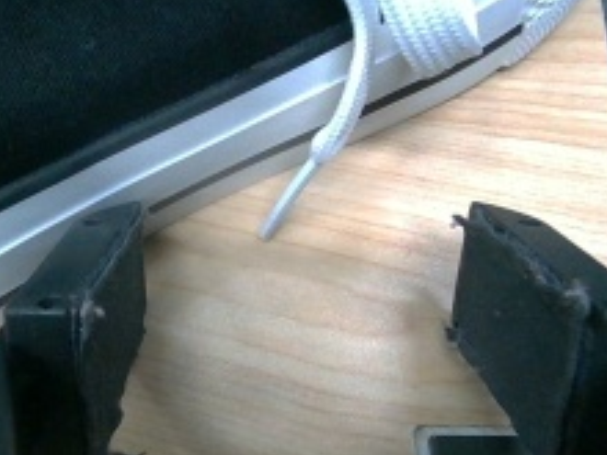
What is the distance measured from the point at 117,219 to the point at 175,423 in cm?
4.1

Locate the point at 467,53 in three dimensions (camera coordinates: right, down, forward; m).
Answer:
(0.028, -0.031, 0.108)

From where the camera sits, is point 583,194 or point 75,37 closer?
point 75,37

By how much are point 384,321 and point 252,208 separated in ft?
0.121

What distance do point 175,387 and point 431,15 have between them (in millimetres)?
80

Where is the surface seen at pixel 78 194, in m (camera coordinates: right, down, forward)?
(-0.037, -0.005, 0.096)

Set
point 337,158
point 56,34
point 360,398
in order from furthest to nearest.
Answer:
1. point 337,158
2. point 360,398
3. point 56,34

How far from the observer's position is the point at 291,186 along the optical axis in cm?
11.9

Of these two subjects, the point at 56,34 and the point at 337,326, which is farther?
the point at 337,326

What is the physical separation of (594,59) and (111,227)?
0.128m

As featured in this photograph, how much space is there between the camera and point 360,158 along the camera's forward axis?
0.460ft

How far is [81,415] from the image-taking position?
6.7 centimetres

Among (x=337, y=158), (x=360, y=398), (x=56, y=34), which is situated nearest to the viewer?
(x=56, y=34)

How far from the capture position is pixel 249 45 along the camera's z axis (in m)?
0.101

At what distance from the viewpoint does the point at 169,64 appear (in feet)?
0.309

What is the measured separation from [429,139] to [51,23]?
0.090 metres

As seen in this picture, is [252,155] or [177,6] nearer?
[177,6]

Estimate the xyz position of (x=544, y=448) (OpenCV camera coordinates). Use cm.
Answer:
(3.0, 2.7, 7.7)

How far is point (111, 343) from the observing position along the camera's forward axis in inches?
2.92

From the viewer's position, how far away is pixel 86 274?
0.071 meters

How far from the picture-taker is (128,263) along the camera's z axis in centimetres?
8.1

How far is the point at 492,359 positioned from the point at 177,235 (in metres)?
0.068

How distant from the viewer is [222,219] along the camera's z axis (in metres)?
0.130
